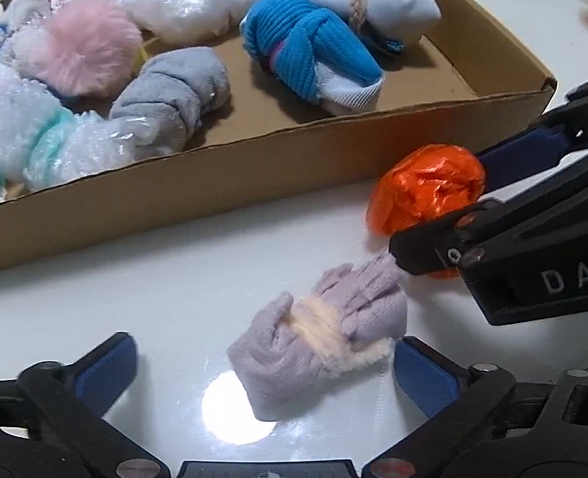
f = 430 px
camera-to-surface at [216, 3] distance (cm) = 24.1
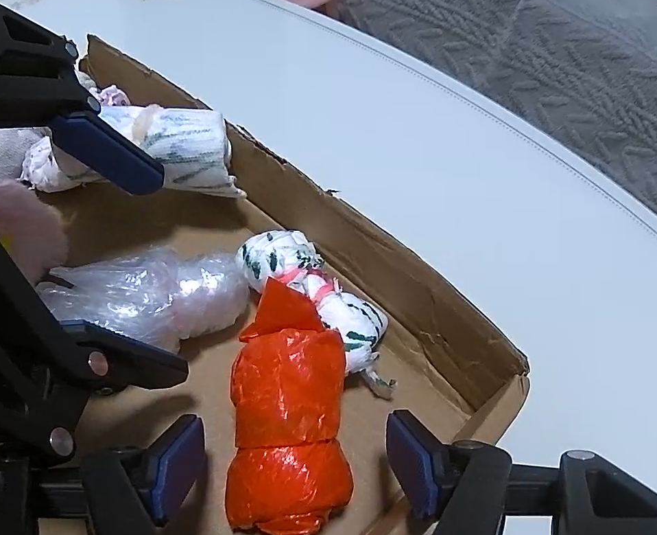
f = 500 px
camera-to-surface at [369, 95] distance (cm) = 32.3
